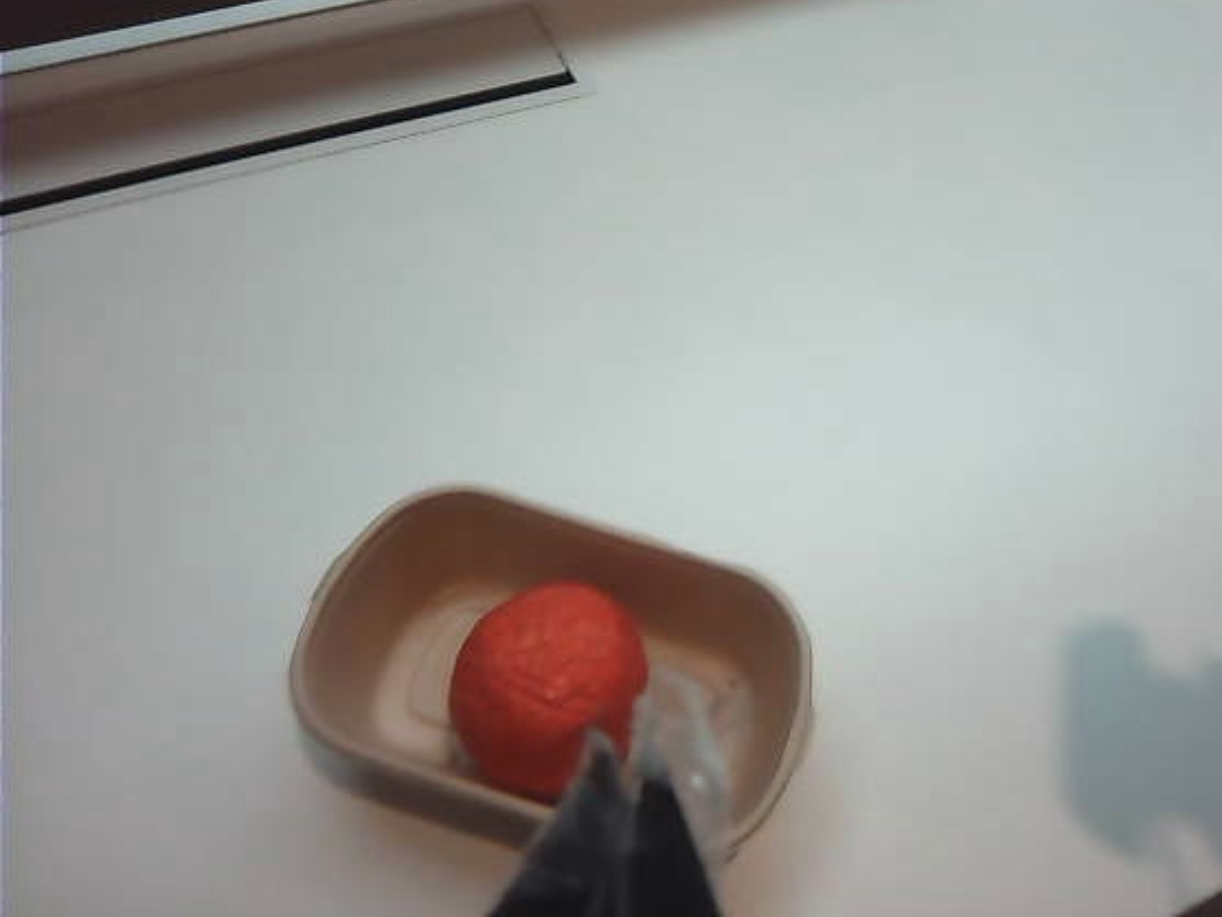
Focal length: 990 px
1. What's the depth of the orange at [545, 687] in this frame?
33.9 centimeters
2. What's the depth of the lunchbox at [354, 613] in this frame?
39.5 centimeters
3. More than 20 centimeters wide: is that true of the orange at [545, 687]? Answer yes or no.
no
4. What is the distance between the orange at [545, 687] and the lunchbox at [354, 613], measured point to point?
10.3 centimeters
